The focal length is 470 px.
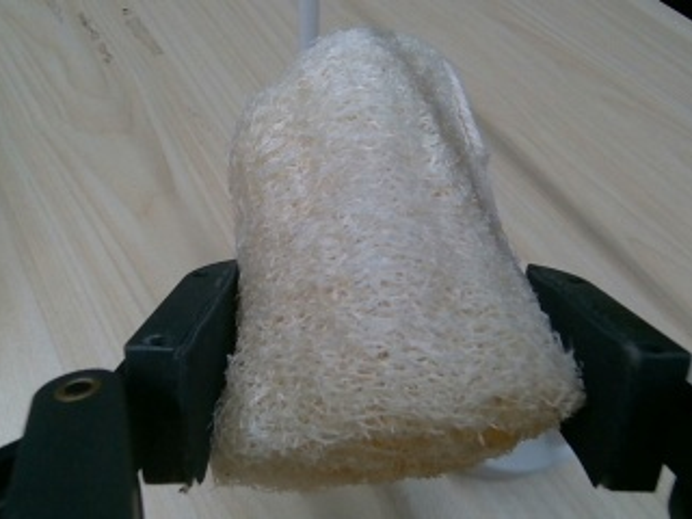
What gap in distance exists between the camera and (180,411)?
0.064m

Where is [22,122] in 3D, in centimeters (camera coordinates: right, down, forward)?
(-16.2, -6.9, 23.1)

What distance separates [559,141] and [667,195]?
0.192ft

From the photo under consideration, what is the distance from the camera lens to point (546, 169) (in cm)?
24.1

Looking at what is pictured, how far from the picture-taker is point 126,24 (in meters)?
0.276

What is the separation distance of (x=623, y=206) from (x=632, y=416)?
198mm

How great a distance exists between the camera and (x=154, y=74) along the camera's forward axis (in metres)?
0.255

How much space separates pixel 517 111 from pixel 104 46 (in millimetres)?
237

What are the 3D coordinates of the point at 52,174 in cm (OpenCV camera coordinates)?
(-13.7, -4.0, 21.6)

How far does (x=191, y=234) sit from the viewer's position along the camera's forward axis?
0.669 ft

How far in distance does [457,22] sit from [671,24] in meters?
0.147

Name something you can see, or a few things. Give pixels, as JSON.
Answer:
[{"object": "loofah sponge", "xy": [386, 269]}]

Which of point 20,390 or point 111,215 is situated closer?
point 20,390

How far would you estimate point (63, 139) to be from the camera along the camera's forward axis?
0.744 ft

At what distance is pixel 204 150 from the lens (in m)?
0.229

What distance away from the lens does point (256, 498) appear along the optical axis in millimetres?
153

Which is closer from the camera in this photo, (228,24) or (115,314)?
(115,314)

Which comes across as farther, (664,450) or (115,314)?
(115,314)
